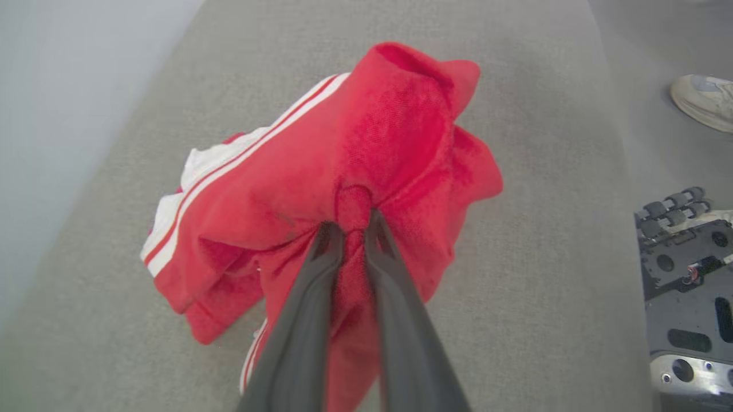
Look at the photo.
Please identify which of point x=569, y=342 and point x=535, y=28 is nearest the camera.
point x=569, y=342
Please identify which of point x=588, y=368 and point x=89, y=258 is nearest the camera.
point x=588, y=368
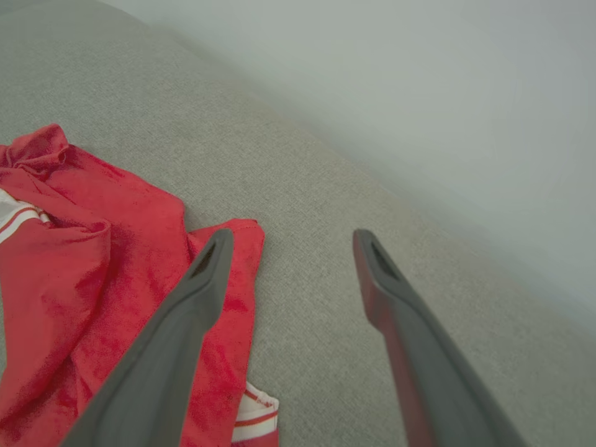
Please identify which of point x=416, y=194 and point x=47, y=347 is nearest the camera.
point x=47, y=347
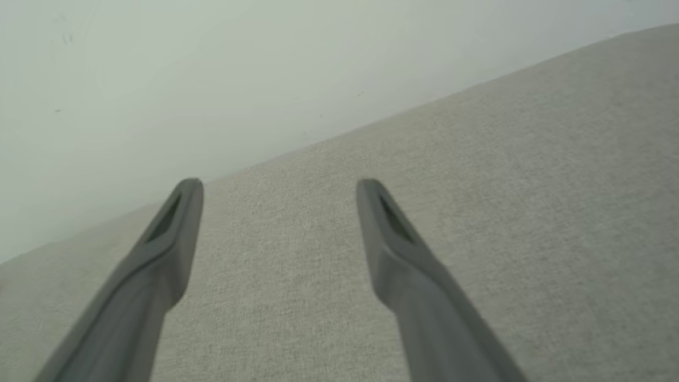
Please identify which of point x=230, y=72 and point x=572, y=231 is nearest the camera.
point x=572, y=231
